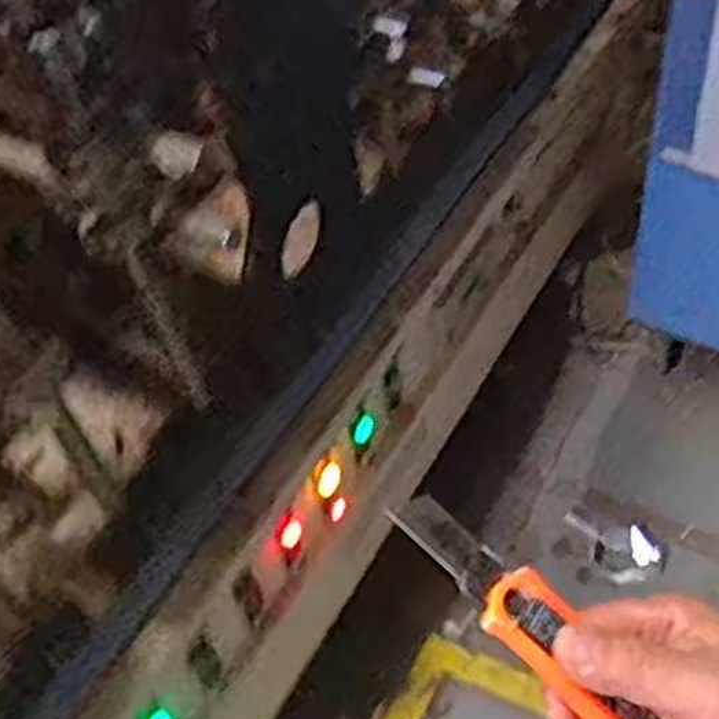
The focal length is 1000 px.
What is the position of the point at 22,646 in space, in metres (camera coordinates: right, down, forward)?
(-0.292, 0.255, 0.947)

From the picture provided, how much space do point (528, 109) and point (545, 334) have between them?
54.2 centimetres

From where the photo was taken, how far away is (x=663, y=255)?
1.525 meters

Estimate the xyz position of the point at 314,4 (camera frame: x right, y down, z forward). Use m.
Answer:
(-0.042, -0.368, 1.062)

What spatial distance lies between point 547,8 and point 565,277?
65.5 centimetres

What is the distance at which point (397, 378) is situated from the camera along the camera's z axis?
1.326 m

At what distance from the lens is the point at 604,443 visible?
1713 millimetres

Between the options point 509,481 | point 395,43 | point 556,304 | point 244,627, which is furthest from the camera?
point 556,304

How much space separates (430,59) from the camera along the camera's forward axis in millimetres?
1193

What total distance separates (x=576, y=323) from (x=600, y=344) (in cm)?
6.2

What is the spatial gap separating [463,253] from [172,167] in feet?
2.098

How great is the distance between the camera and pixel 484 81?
1.296m

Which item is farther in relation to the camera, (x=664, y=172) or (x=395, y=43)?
(x=664, y=172)

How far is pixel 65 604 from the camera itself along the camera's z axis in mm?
968

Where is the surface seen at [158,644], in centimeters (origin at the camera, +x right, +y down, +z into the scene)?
(-20.2, 29.5, 108.2)

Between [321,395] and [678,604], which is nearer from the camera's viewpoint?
[678,604]

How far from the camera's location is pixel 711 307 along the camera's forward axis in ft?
5.112

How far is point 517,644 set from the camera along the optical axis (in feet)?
1.270

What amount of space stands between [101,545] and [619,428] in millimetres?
1025

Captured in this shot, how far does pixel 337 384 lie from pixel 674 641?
0.869m

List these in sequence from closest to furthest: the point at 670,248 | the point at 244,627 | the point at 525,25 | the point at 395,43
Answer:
the point at 395,43, the point at 244,627, the point at 525,25, the point at 670,248

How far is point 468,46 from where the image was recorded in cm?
125.3
